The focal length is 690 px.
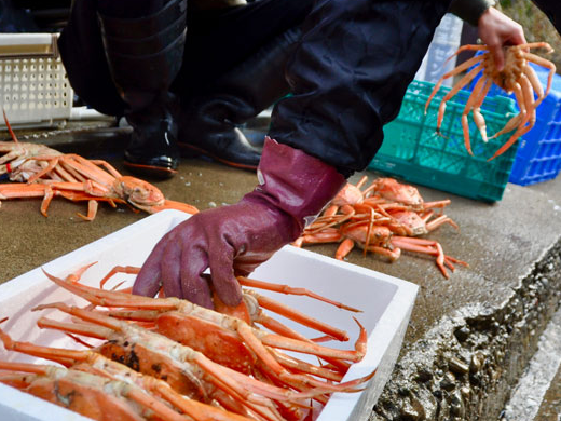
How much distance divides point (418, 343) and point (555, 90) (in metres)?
3.09

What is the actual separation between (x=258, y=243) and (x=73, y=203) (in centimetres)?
174

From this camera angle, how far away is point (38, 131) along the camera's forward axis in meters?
3.78

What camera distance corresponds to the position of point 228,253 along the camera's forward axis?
122 cm

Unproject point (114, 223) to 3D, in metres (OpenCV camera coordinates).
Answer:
(-0.64, 0.05, 2.63)

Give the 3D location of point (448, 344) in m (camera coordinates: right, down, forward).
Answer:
(0.50, 0.41, 2.07)

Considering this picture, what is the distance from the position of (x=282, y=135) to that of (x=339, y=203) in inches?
74.0

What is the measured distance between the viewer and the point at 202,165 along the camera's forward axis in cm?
364

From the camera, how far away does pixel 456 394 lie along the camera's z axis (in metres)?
2.01

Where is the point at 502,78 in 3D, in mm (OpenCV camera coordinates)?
(718, -424, 2315)

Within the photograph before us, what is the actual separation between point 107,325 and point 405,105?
10.2ft

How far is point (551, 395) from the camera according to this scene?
275cm

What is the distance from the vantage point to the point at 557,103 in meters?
4.35

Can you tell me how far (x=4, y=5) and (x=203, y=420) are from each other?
5.01 metres

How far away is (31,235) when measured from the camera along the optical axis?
235 centimetres

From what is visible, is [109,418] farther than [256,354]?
No

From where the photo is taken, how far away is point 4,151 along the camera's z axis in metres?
3.02

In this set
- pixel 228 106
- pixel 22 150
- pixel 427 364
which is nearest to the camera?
pixel 427 364

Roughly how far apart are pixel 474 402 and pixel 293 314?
3.29ft

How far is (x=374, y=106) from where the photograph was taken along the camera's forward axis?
120 centimetres

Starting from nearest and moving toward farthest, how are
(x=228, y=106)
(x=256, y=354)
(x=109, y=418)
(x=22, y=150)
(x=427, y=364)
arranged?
1. (x=109, y=418)
2. (x=256, y=354)
3. (x=427, y=364)
4. (x=22, y=150)
5. (x=228, y=106)

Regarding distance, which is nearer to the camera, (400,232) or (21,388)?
(21,388)

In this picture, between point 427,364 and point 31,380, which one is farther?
point 427,364
